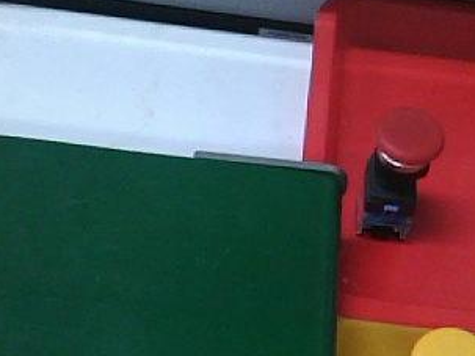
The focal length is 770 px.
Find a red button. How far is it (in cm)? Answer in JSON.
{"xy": [411, 137], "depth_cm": 40.2}
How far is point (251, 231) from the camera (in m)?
0.38
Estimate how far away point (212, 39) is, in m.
0.54
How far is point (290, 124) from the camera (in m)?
0.51
